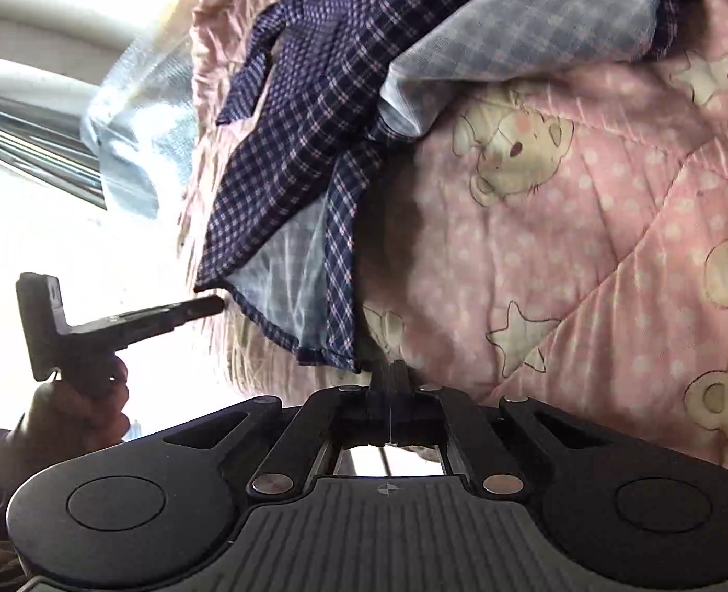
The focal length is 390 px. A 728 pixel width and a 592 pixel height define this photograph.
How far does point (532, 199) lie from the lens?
13.2cm

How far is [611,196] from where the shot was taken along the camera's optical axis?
10.8cm

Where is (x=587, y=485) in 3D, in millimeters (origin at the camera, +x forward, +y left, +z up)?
(52, -37, -32)

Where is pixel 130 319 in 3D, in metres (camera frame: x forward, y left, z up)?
(0.270, 0.186, -0.019)

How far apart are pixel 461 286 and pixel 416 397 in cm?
6.2

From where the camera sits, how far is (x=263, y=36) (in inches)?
18.16

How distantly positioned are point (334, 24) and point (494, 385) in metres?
0.363

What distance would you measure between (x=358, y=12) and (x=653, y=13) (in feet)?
0.924

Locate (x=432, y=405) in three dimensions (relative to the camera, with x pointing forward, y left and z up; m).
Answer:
(0.098, -0.018, -0.029)

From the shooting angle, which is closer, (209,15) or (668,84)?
(668,84)

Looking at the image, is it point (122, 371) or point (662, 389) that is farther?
point (122, 371)

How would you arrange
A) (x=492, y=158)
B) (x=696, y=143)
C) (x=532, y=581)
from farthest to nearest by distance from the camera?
(x=492, y=158) → (x=696, y=143) → (x=532, y=581)

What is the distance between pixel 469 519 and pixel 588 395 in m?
0.077

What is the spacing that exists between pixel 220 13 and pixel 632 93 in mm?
790

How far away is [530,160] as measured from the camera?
5.33 inches

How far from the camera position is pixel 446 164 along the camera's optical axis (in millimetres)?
170

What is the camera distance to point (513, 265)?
134 mm

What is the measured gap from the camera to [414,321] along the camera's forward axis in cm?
17.0

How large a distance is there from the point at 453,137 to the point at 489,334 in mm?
95

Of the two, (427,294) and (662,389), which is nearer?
(662,389)

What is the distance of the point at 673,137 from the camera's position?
90mm

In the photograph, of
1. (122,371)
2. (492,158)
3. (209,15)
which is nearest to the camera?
(492,158)

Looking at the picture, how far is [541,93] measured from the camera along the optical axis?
133 mm
